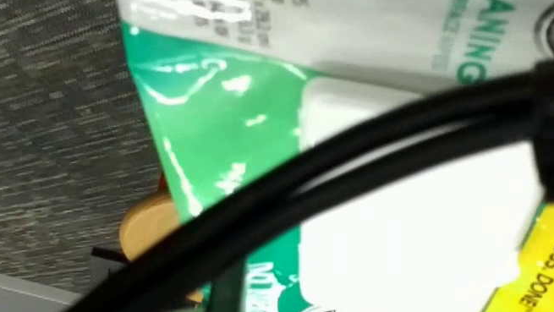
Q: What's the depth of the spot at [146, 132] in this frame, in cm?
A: 168 centimeters.
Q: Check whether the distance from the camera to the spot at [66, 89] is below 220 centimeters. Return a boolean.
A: True
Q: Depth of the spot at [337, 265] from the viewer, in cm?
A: 20 centimeters.
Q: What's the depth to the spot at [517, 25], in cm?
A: 12 centimeters.
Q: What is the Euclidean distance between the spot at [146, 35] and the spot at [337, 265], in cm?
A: 10 centimeters.
